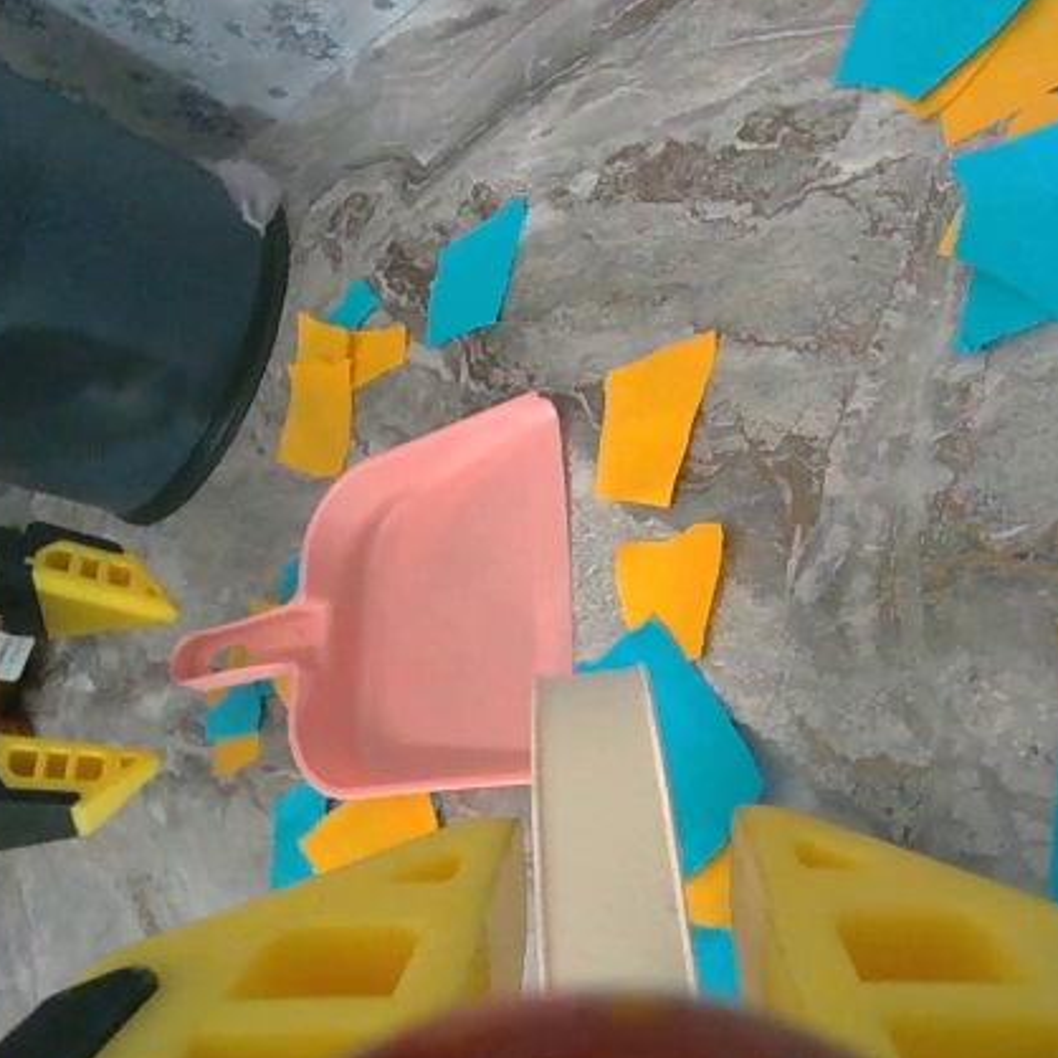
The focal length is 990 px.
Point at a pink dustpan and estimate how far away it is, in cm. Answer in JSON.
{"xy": [418, 634], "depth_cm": 40.5}
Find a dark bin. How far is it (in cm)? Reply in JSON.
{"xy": [41, 299], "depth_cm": 49.6}
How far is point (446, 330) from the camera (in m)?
0.454
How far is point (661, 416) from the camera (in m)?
0.347
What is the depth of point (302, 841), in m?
0.414
